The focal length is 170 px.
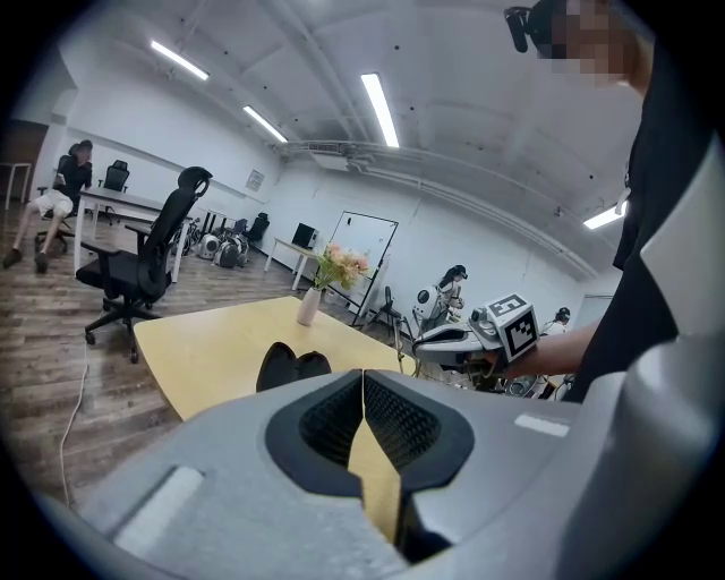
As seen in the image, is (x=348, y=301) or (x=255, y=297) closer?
(x=255, y=297)

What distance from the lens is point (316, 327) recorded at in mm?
591

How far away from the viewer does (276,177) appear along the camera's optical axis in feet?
15.370

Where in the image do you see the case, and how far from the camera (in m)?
(291,367), 0.326 m

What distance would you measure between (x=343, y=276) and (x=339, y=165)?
13.935ft

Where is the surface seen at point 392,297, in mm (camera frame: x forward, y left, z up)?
(3391, -628, -221)

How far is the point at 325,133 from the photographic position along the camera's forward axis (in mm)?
3237

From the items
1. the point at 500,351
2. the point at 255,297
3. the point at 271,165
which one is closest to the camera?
the point at 500,351

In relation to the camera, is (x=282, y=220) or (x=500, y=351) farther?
(x=282, y=220)

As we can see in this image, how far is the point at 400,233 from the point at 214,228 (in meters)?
4.638

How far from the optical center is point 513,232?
2.661m

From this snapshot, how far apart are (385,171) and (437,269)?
2244 mm

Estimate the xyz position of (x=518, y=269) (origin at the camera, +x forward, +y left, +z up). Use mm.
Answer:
(2619, -3048, 338)

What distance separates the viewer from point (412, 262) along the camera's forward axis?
3296 mm

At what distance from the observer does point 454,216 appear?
3062 millimetres

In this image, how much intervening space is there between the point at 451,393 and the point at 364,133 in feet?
13.505

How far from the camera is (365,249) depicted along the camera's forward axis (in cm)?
264.8

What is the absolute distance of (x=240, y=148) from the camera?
322.2cm
